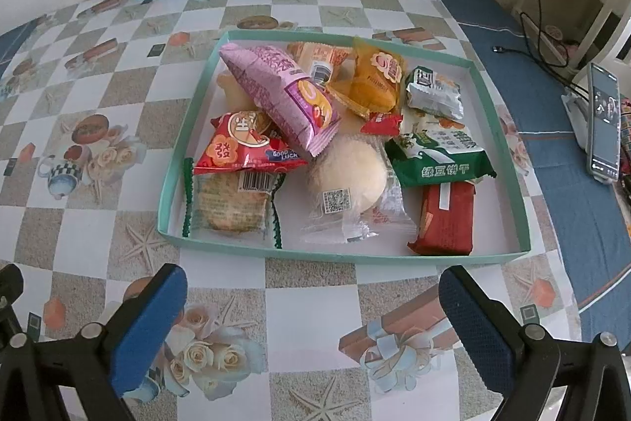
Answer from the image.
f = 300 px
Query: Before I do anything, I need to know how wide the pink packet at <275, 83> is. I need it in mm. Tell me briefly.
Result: The breadth of the pink packet at <275, 83> is about 41 mm.
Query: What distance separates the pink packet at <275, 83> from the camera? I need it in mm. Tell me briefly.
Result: Looking through the camera, the pink packet at <275, 83> is about 206 mm away.
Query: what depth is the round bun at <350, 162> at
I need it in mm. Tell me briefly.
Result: Measured from the camera, the round bun at <350, 162> is 208 mm away.
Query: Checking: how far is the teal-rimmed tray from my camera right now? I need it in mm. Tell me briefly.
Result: Along the camera's viewing axis, the teal-rimmed tray is 230 mm out.
